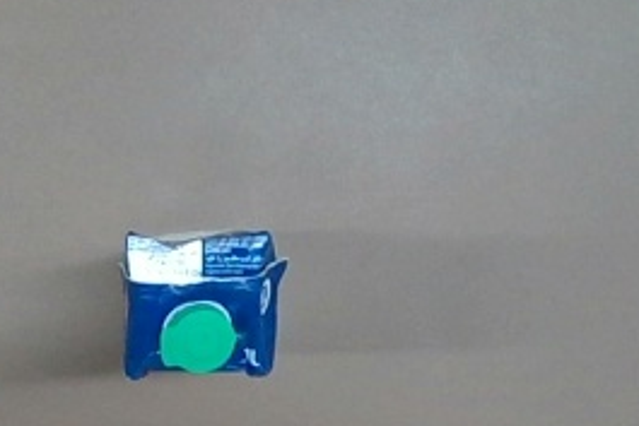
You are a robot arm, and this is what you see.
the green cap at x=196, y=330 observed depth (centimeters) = 42.1
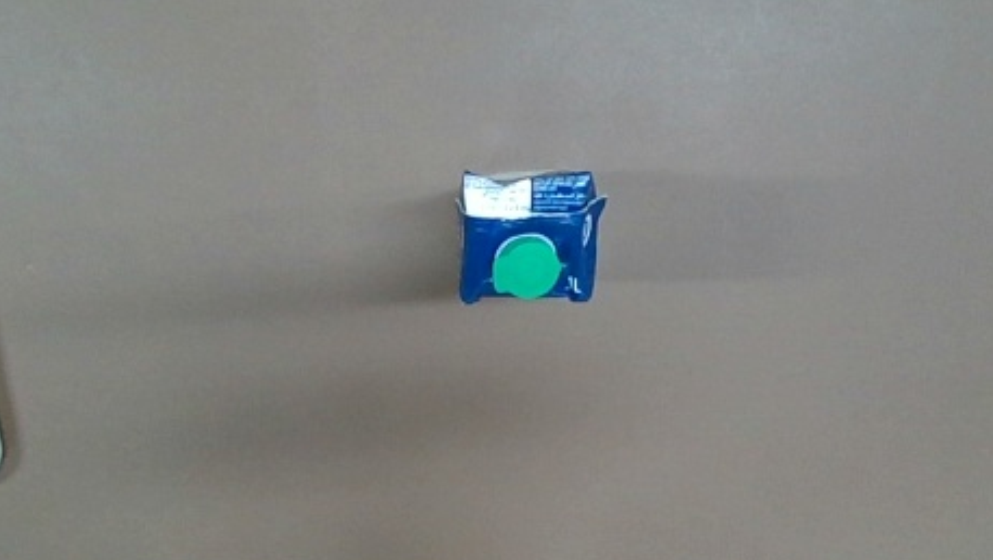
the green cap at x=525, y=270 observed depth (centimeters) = 42.3
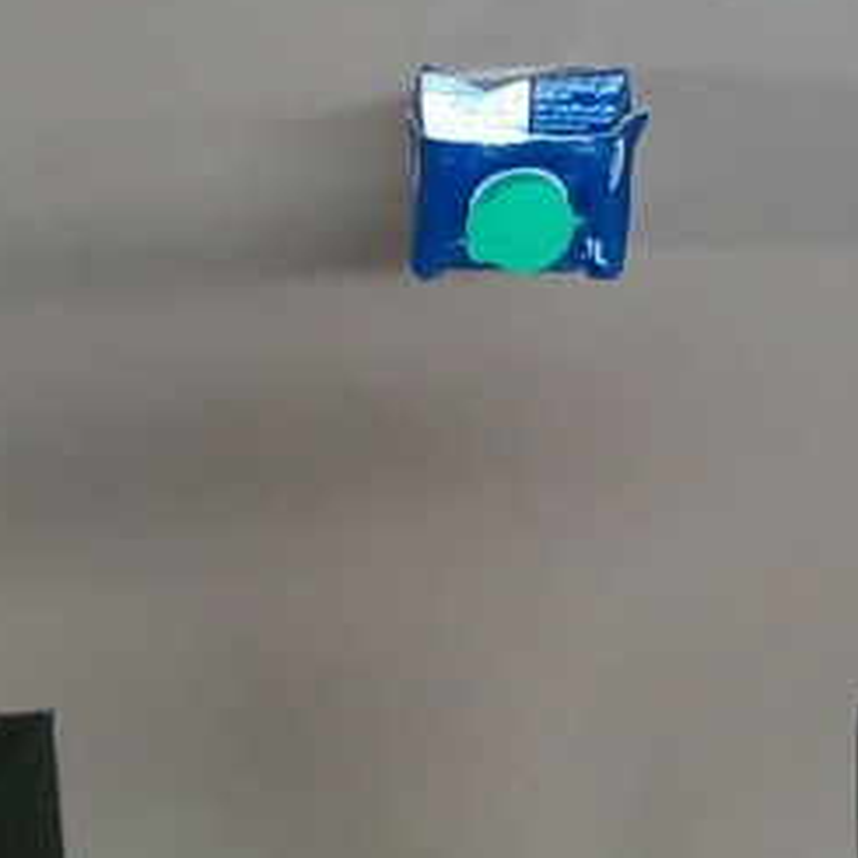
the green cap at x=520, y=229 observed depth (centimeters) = 42.5
